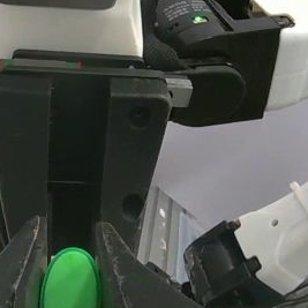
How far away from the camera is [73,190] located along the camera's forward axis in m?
0.183

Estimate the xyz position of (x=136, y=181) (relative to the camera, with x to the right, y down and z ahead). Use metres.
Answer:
(-0.006, 0.010, 0.162)

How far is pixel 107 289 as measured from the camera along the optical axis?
8.6 cm

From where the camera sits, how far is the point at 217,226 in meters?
0.442

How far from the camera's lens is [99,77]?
0.157 metres

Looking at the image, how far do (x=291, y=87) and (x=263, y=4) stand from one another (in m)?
0.049

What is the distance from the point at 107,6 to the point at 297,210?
11.83 inches

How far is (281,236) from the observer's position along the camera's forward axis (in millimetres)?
402

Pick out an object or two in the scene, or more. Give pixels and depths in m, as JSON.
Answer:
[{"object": "green cap", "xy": [69, 299], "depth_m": 0.108}]

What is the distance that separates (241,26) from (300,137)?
477 mm

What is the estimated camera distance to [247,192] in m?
0.737

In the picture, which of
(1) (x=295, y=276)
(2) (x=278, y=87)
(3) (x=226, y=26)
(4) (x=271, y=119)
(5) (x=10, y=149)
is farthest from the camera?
(4) (x=271, y=119)

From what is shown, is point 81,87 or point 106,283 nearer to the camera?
point 106,283

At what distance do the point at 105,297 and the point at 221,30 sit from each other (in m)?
0.185

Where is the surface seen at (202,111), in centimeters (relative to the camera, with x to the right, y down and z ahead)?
(2.5, -2.2, 24.7)

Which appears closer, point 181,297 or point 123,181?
point 181,297

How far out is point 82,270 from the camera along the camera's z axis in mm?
111

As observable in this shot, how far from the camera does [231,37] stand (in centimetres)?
23.9
